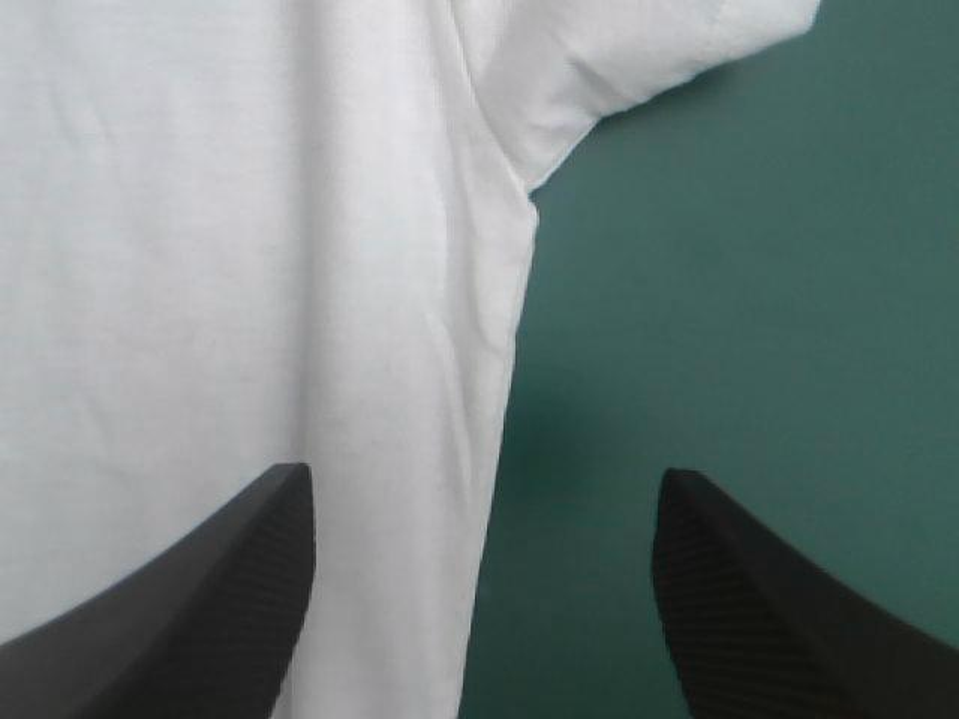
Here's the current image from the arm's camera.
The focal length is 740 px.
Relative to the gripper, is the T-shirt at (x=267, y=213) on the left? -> Yep
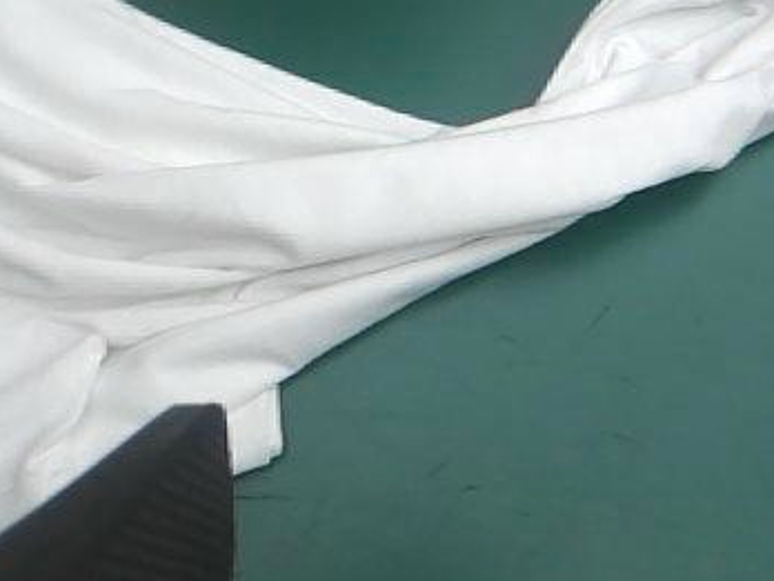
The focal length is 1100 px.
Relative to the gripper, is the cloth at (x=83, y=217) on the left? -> Yep
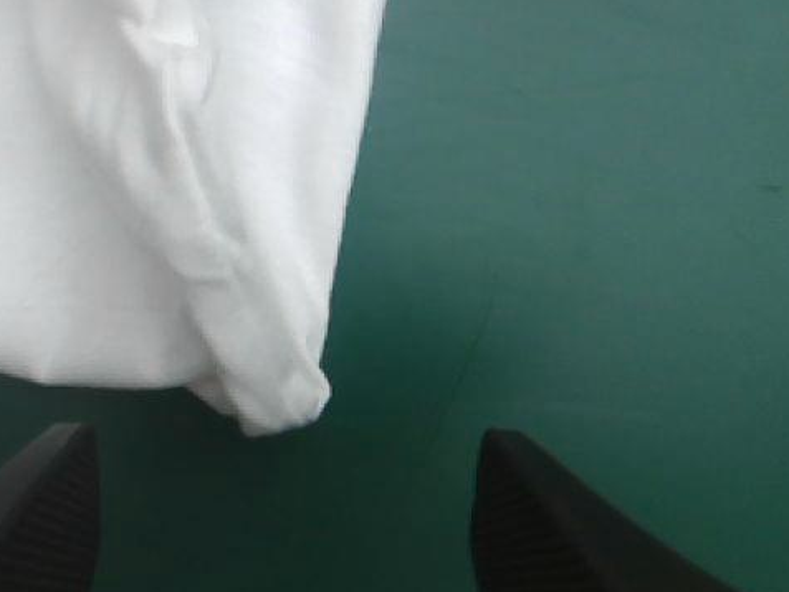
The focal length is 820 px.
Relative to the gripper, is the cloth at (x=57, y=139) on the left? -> Yep
